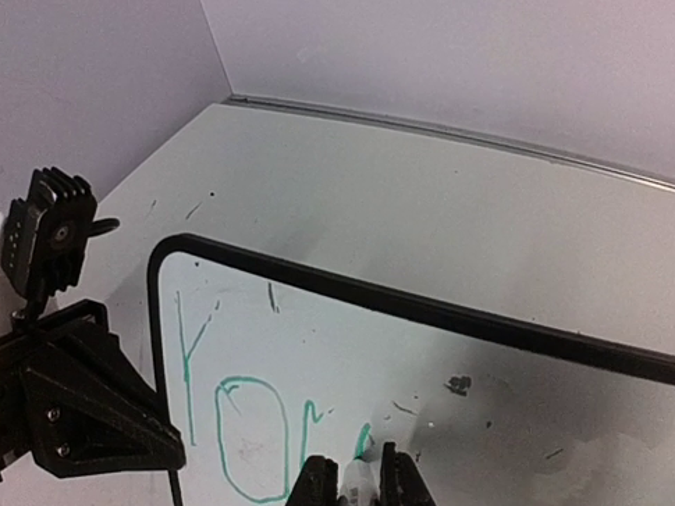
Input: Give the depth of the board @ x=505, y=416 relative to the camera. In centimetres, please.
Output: Depth: 10.9 cm.
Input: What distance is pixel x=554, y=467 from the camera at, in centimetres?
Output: 10.4 cm or so.
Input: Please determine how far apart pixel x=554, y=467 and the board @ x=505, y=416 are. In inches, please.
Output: approx 0.8 in
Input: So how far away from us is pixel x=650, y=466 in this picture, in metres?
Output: Approximately 0.091 m.
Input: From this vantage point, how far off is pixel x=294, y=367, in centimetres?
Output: I'd estimate 14.0 cm.
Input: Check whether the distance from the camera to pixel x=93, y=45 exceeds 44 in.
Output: No.
